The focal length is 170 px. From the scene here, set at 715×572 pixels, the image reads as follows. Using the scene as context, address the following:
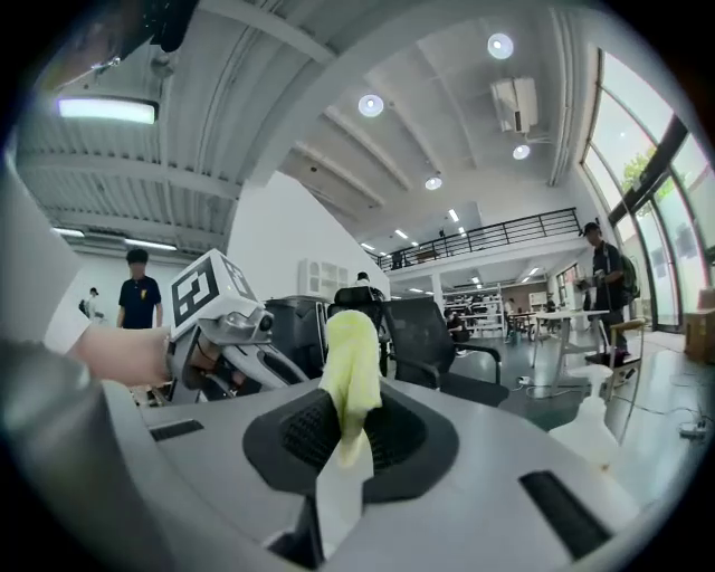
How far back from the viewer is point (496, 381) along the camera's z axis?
711mm

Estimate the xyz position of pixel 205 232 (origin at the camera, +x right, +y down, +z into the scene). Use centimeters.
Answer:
(-304.8, -118.6, 257.2)

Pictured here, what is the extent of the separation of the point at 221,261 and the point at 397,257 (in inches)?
272.74

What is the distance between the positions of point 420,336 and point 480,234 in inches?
214.73

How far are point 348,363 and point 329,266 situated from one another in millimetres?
3004

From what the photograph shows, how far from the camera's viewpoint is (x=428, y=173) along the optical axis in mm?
5065

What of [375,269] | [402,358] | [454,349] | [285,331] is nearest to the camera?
[402,358]

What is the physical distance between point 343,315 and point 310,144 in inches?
234.95

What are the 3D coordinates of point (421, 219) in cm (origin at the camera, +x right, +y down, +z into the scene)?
(245.0, -277.2, 589.1)

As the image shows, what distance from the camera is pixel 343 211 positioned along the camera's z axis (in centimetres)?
668.1

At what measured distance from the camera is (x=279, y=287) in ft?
7.881

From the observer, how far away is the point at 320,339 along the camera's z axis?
140.0 cm

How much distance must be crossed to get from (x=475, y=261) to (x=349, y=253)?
12.933 feet

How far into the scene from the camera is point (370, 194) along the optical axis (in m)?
5.963

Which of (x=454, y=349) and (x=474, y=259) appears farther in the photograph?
(x=474, y=259)

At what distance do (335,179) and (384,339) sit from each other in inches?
240.96

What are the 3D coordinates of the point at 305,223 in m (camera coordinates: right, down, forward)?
(-0.952, -1.250, 2.885)

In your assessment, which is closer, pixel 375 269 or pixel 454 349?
pixel 454 349

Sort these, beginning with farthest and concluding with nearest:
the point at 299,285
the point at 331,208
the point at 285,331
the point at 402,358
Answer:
the point at 331,208 → the point at 299,285 → the point at 285,331 → the point at 402,358

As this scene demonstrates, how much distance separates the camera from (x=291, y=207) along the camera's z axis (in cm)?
267.3

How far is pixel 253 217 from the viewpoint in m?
1.475

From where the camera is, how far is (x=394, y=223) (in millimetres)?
6535

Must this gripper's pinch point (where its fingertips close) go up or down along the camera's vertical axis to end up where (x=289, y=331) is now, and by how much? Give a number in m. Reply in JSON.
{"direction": "down", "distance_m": 0.252}

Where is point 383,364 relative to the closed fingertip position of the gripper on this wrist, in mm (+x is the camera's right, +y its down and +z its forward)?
(186, 444, 984)

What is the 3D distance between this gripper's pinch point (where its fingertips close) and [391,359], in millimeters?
829

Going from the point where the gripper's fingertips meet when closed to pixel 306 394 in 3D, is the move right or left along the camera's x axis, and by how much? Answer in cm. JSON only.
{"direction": "left", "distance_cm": 1.8}

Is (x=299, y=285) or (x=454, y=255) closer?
(x=299, y=285)
